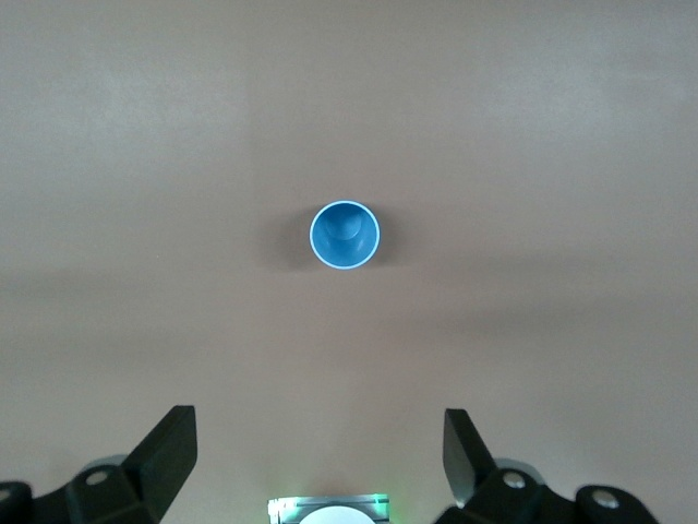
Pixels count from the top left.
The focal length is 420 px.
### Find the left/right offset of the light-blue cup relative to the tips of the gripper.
right: 6 millimeters

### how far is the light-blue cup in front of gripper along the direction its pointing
427 millimeters

